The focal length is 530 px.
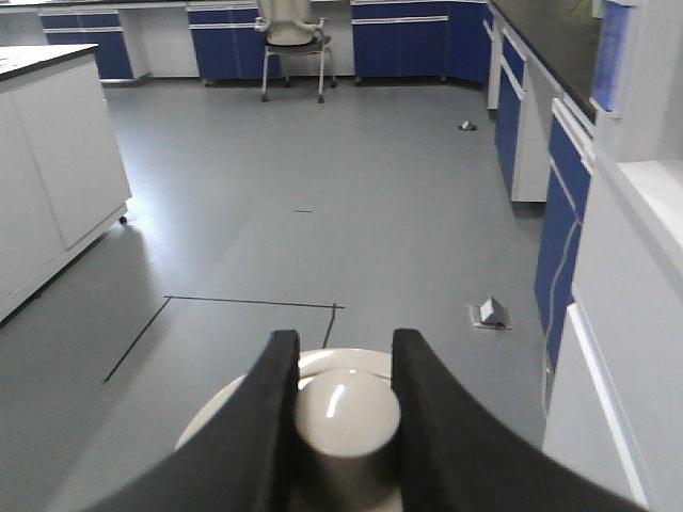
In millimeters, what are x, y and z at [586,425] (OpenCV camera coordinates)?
(297, 229, 650)

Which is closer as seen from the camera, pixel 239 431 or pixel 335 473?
pixel 239 431

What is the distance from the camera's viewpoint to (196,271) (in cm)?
204.9

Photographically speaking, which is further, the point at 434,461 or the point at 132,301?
the point at 132,301

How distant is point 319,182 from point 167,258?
0.941 m

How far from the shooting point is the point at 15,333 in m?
1.758

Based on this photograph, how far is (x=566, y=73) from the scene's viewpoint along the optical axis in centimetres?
134.0

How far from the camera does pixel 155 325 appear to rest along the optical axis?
1.757m

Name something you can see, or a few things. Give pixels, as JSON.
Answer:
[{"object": "chair", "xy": [290, 37]}]

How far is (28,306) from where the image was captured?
189.5cm

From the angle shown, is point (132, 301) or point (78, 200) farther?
point (78, 200)

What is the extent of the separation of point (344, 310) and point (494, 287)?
0.546m

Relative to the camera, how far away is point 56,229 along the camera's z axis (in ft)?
6.565

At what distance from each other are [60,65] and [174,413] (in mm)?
1390

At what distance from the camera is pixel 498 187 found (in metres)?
2.612

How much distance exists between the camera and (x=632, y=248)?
520 mm

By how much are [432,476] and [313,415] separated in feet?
0.104

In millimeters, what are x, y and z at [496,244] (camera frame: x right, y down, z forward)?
(620, 28, 2133)
